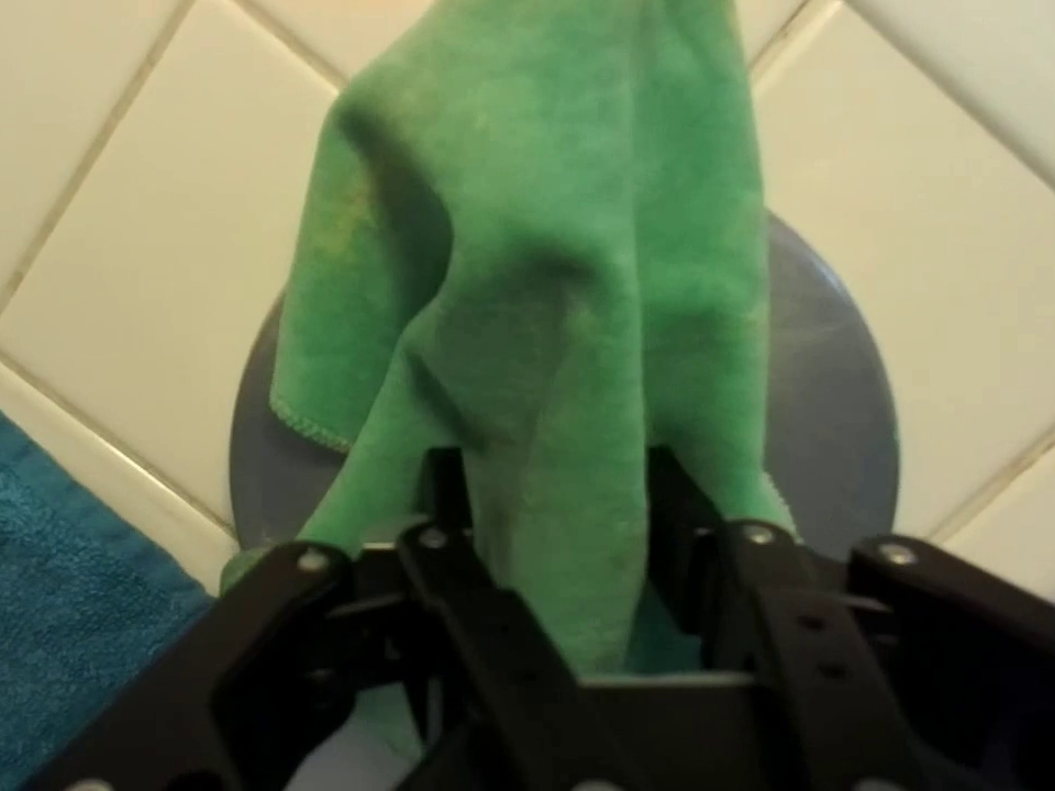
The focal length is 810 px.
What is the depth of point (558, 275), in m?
0.137
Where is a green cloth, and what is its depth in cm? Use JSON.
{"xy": [534, 221], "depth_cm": 13.6}
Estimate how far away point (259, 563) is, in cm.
11.9
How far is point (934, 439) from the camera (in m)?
0.199
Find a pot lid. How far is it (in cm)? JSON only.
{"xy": [831, 397], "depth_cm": 19.1}
